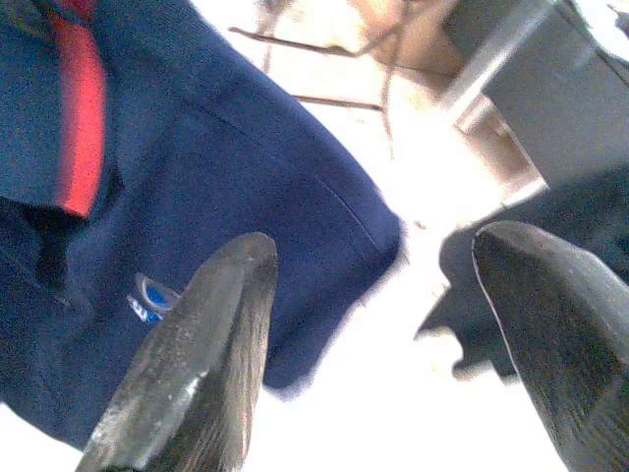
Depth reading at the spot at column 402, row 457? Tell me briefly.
The depth is 83.2cm.

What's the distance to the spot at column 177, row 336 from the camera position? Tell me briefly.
It's roughly 6.1cm from the lens.

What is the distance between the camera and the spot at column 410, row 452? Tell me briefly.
84.0cm.

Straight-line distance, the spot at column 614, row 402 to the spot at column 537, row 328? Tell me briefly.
Estimated: 1.8cm.

